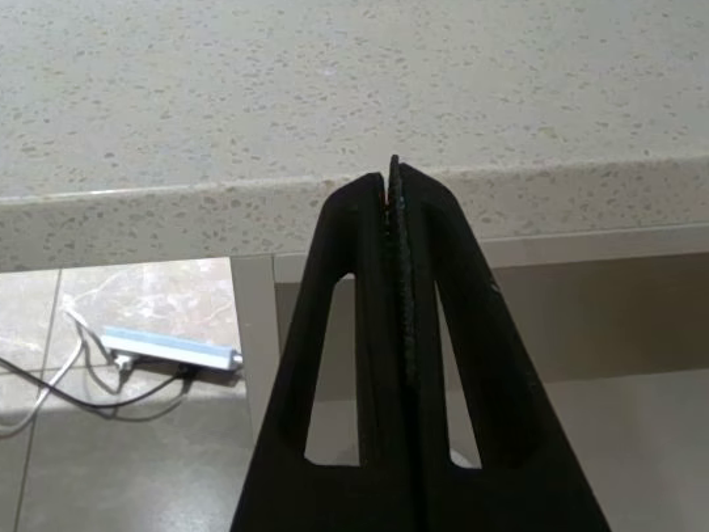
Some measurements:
Q: Range to pixel (x=144, y=228) in centimetres? Leave out the unit.
A: 32.1
Q: Is pixel (x=669, y=475) farther from the camera than pixel (x=146, y=433), or is it the other way around?
A: pixel (x=146, y=433)
Q: Depth estimate for pixel (x=224, y=492), please. (in centimetres) Leave out the unit.
A: 120.1
Q: Camera-to-pixel (x=87, y=531) range in centimetres? Leave out the unit.
A: 116.4
